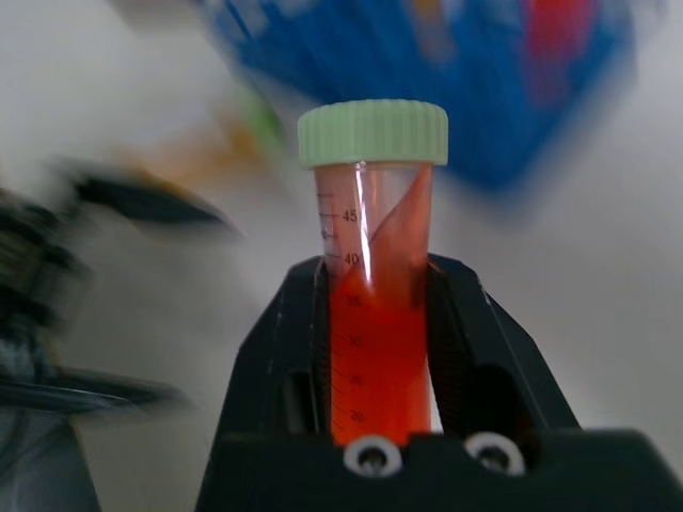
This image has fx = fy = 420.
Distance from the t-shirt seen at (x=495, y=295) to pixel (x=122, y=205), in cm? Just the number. T-shirt not found
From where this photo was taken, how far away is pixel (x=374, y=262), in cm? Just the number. 9.0
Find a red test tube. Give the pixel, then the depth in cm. (x=376, y=321), 9.2 centimeters
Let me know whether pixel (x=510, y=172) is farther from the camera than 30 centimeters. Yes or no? No
